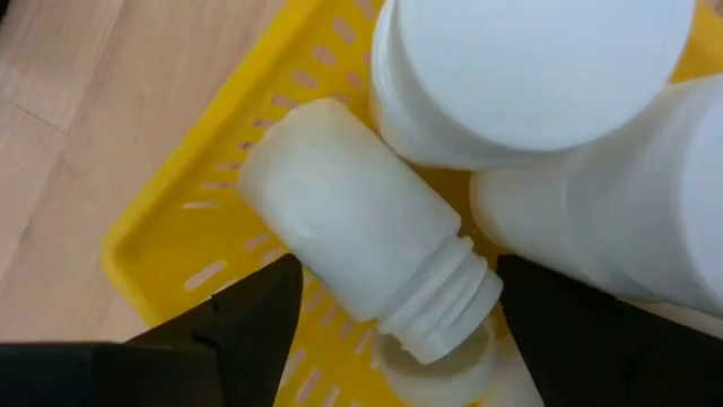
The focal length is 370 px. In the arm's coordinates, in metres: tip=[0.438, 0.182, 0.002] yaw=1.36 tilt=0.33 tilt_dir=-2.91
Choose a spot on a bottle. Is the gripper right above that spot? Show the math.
Bottle: at (367, 225)
Going straight down, the gripper lands at: (399, 268)
Offset right in the picture: about -0.006 m
Offset up in the picture: about 0.015 m
Picture right, in the arm's axes = (cos(yaw), sin(yaw)) = (cos(1.36), sin(1.36)) = (0.209, 0.978)
Picture up, in the arm's axes = (-sin(yaw), cos(yaw)) = (-0.978, 0.209)
Move = offset right * picture right + offset up * picture up = -0.006 * (0.209, 0.978) + 0.015 * (-0.978, 0.209) = (-0.016, -0.003) m
Target = tip + move = (0.438, 0.182) + (-0.016, -0.003) = (0.422, 0.179) m
Distance to move = sqrt((-0.016)^2 + (-0.003)^2) = 0.016 m
Lined up (within 0.02 m)? 0.016 < 0.02, so yes
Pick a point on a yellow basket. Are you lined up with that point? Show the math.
Yellow basket: at (189, 241)
Going straight down, the gripper lands at: (399, 268)
Offset right in the picture: about -0.069 m
Offset up in the picture: about 0.006 m
Picture right, in the arm's axes = (cos(yaw), sin(yaw)) = (cos(1.36), sin(1.36)) = (0.209, 0.978)
Picture up, in the arm's axes = (-sin(yaw), cos(yaw)) = (-0.978, 0.209)
Move = offset right * picture right + offset up * picture up = -0.069 * (0.209, 0.978) + 0.006 * (-0.978, 0.209) = (-0.020, -0.066) m
Target = tip + move = (0.438, 0.182) + (-0.020, -0.066) = (0.418, 0.116) m
Distance to move = sqrt((-0.020)^2 + (-0.066)^2) = 0.069 m
Lined up (within 0.02 m)? 0.069 >= 0.02, so no
